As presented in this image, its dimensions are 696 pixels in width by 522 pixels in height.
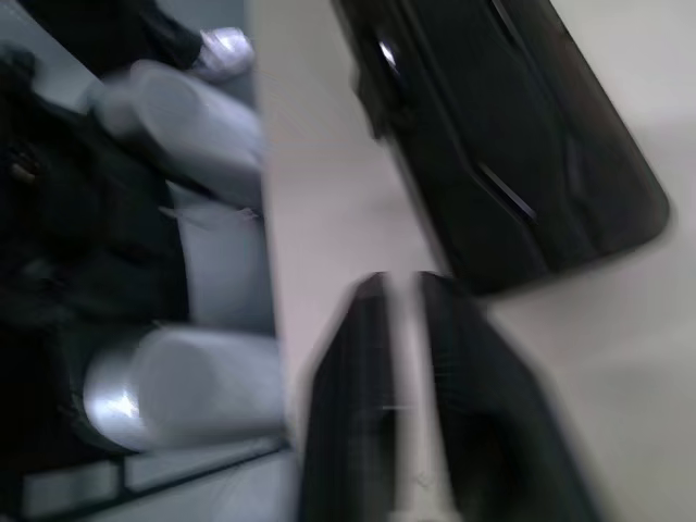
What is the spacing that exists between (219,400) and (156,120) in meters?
0.241

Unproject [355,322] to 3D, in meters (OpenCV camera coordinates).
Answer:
(0.002, 0.011, 0.076)

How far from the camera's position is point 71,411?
288 mm

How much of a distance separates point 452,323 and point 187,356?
0.282 metres

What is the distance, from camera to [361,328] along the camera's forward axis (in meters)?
0.074

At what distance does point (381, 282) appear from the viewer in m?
0.090

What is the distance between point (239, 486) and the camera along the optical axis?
84.4 centimetres

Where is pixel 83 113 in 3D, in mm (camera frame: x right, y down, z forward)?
(-217, -124, 354)

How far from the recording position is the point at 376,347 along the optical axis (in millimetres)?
70

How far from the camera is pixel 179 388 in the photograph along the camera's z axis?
11.90 inches

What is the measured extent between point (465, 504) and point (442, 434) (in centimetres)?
1.0

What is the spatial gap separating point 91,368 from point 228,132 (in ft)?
0.819

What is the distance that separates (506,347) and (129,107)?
0.372m

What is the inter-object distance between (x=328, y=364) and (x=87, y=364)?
279 millimetres

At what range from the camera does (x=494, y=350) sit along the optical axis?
69 millimetres

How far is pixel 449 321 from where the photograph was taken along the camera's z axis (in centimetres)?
7.3

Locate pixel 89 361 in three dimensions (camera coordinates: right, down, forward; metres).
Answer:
(-0.170, 0.067, 0.285)

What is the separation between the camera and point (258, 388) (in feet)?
1.148
